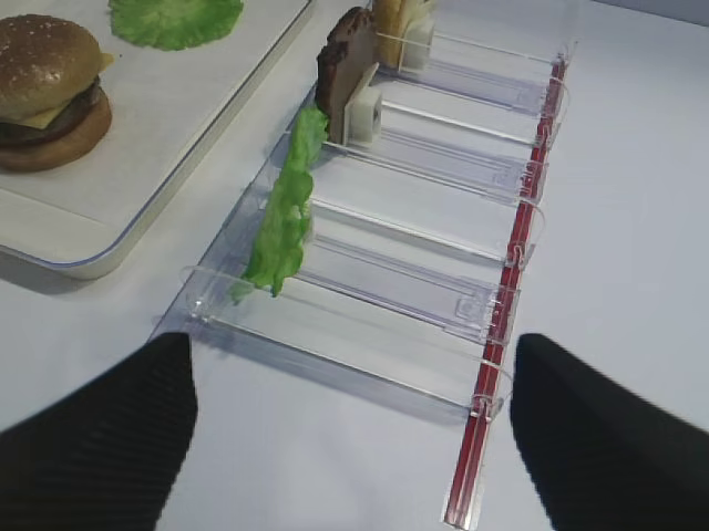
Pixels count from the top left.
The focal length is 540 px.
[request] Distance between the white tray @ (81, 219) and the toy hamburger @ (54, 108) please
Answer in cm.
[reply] 7.1 centimetres
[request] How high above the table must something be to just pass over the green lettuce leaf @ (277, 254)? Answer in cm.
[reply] It reaches 10.5 centimetres.
